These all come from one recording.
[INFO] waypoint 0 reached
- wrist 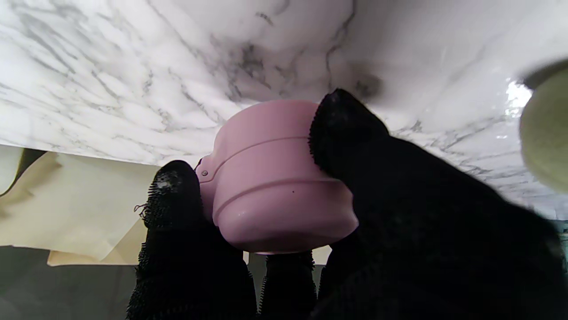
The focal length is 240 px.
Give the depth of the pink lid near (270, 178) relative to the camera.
approx. 8.0 cm
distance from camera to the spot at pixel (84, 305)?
approx. 37.2 cm
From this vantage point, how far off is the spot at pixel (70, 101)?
approx. 17.5 cm
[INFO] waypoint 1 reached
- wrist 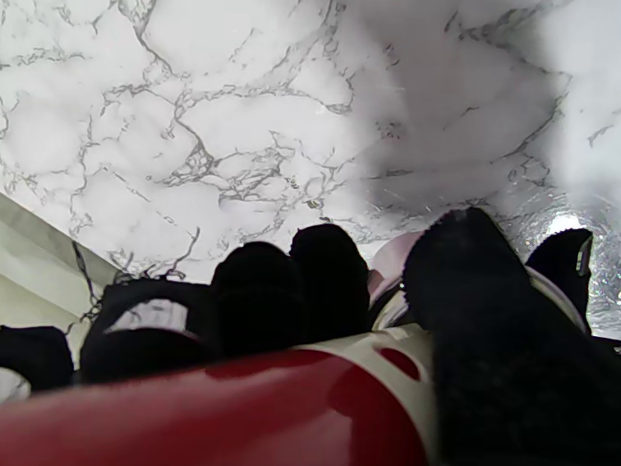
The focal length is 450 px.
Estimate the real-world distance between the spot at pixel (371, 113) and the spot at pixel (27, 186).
approx. 31.9 cm
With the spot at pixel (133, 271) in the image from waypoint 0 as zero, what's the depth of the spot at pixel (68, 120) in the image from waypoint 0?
approx. -20.1 cm
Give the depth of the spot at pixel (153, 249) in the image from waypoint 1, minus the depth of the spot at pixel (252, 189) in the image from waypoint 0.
39.0 cm
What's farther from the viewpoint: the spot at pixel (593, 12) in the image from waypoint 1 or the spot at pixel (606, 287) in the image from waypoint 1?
the spot at pixel (606, 287) in the image from waypoint 1
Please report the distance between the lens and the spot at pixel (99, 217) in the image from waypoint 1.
approx. 42.4 cm
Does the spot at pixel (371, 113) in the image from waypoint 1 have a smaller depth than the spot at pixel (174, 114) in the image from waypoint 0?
no
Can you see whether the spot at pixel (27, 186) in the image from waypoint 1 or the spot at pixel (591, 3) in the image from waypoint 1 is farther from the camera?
the spot at pixel (27, 186) in the image from waypoint 1
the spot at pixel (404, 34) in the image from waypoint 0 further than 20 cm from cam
no
